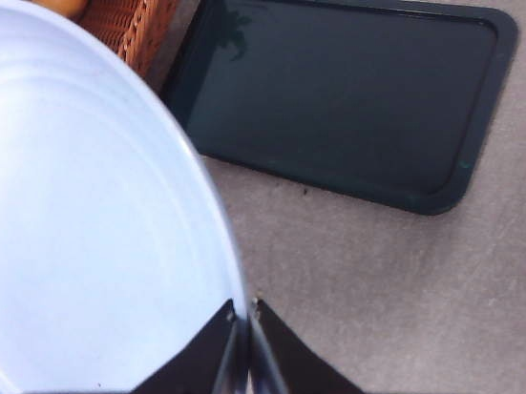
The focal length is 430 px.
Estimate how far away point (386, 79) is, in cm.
33.1
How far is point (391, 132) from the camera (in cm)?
32.0
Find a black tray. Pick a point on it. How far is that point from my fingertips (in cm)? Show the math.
Where the fingertips would meet: pixel (243, 310), depth ~ 13.4 cm
Black tray: pixel (361, 99), depth ~ 33.4 cm
Forward = object depth - fingertip depth = 33.4 - 13.4 = 20.0 cm
Right of the fingertips ~ 9.0 cm
Down from the fingertips ~ -12.5 cm
Straight-line distance = sqrt(forward**2 + right**2 + down**2) = sqrt(20.0**2 + 9.0**2 + (-12.5)**2) = 25.2 cm
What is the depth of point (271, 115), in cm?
35.5
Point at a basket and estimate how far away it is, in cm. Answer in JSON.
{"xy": [132, 26], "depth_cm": 33.6}
